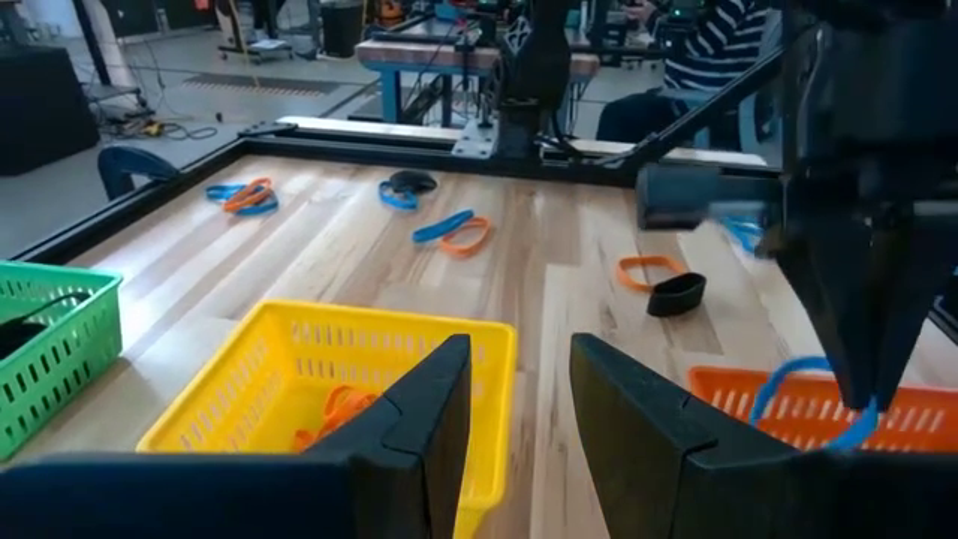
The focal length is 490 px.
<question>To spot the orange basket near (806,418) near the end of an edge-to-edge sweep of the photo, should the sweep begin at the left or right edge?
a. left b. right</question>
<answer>a. left</answer>
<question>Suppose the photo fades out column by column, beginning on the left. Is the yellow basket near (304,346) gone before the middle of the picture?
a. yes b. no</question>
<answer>a. yes</answer>
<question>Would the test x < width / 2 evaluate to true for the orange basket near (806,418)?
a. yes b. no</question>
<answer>b. no</answer>
